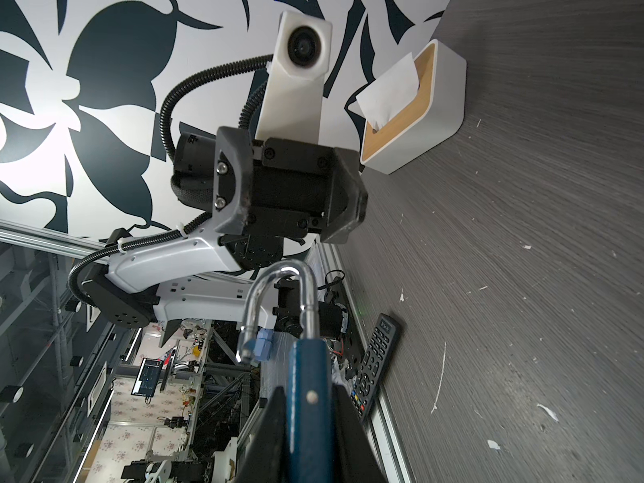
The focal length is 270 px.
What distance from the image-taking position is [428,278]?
0.380 metres

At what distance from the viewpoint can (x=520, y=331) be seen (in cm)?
26.1

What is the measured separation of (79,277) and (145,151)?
0.350 m

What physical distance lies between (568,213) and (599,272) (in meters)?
0.055

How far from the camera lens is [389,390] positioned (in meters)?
0.389

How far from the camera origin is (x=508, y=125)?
0.330 meters

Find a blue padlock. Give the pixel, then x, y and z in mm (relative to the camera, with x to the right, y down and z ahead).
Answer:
[310,401], at (-3, 38, 68)

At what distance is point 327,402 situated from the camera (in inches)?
2.76

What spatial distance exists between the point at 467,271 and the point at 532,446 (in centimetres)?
15.9

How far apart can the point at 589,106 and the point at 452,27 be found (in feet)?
1.010

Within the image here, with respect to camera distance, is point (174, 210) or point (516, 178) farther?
point (174, 210)

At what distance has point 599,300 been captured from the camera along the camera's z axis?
0.719ft

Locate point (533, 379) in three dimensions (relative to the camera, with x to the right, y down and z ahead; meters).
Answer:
(0.183, 0.112, 0.243)

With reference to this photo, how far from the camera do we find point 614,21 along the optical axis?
26.0 centimetres

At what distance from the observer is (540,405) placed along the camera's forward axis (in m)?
0.234

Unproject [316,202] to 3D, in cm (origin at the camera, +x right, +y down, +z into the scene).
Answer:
(-0.5, -2.9, 21.4)

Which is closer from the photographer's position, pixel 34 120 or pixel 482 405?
pixel 482 405

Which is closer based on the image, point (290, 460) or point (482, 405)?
point (290, 460)
